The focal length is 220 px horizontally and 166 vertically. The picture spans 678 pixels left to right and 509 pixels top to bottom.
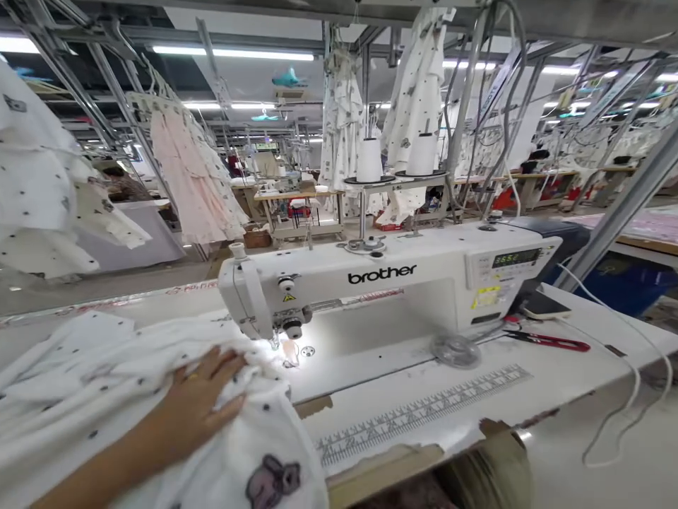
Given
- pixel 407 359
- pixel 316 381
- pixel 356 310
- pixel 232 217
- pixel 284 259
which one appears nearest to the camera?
pixel 284 259

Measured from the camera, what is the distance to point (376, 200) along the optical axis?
2.770 meters

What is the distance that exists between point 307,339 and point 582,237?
49.6cm

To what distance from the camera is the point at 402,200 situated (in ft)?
3.376

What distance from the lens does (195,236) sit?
70.45 inches

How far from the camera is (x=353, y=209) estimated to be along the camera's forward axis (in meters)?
3.013

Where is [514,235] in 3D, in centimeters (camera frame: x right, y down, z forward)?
(25.1, -3.5, 32.7)

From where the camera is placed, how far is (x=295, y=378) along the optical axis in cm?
31.1

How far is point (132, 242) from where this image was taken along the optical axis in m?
0.626

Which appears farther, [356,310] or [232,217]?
[232,217]

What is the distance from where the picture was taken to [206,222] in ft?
5.715

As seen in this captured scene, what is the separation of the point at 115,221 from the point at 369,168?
722 mm

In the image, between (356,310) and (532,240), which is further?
(356,310)

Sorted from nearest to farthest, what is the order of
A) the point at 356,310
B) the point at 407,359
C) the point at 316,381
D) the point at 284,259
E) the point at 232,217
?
the point at 284,259 < the point at 316,381 < the point at 407,359 < the point at 356,310 < the point at 232,217

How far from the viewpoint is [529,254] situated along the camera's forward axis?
330 millimetres

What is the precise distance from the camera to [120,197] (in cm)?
364.3

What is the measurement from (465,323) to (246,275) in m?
0.383

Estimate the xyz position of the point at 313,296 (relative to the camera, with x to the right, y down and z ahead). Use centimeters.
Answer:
(-3.1, 6.6, 25.8)

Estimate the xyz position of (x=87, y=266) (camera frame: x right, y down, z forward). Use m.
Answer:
(-0.624, 0.039, 0.516)

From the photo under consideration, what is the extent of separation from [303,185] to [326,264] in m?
2.131

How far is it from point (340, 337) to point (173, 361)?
256 millimetres

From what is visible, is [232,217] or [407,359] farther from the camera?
[232,217]

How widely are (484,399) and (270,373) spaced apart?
28.0cm
